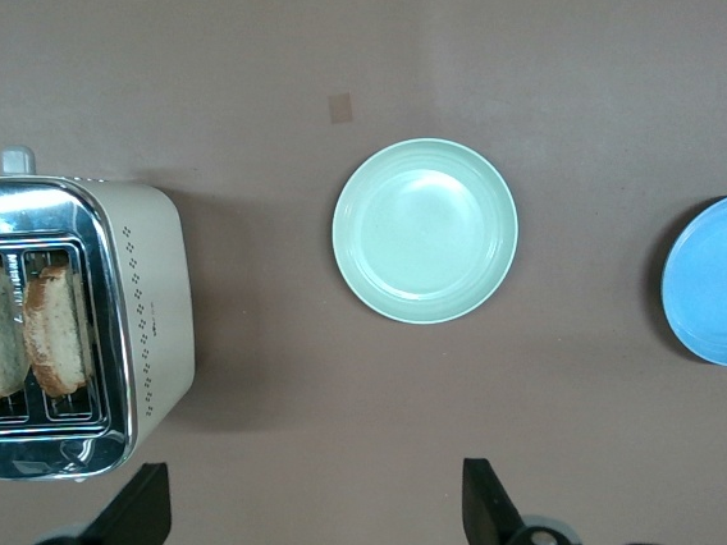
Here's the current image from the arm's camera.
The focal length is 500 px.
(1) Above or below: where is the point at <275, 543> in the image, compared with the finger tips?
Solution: Below
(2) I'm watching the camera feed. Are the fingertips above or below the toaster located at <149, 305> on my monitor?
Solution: Below
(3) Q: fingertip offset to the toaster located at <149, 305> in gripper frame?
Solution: Left 17.0 centimetres, up 1.9 centimetres and forward 27.9 centimetres
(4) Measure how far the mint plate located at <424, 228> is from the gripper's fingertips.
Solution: 41.4 centimetres
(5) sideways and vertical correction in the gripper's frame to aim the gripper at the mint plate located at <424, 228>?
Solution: Right 9.1 centimetres and up 9.0 centimetres
